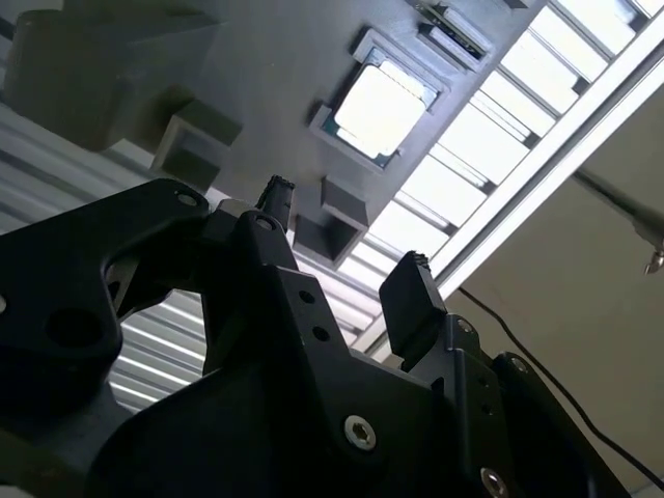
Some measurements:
**Question:** Pick the nearer of point x=636, y=216 and point x=619, y=411.
**Answer:** Point x=636, y=216

**Question:** Can you tell how far point x=135, y=38 is from the camera? Roughly is fine.
**Answer:** Approx. 0.13 m

**Question:** Which is closer to where the photo was taken from, point x=157, y=417 or point x=418, y=27?
**Answer:** Point x=157, y=417

**Question:** what is distance between point x=608, y=54 and point x=157, y=417
Roughly is fine.
**Answer:** Approx. 0.30 m

**Question:** Of point x=608, y=54 and point x=570, y=312, which sits deeper in the scene?
**Answer:** Point x=570, y=312

